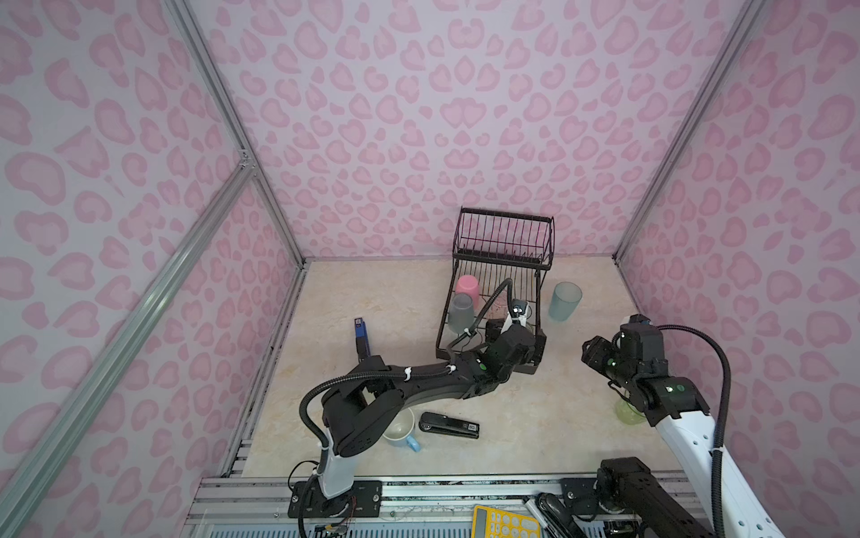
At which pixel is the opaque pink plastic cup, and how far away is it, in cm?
(468, 284), 98.9 cm
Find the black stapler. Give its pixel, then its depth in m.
(429, 421), 0.806 m
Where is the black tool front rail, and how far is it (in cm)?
(557, 518), 67.9 cm
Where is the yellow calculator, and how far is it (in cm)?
(483, 518), 70.9 cm
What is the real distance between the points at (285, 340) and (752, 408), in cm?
121.6
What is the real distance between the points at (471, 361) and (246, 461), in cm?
62.7
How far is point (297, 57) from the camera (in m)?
0.787
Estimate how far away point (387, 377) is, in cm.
50.8
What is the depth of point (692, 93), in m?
0.845
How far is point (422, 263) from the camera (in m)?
1.212
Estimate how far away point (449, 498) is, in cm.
76.1
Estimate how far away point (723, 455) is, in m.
0.451
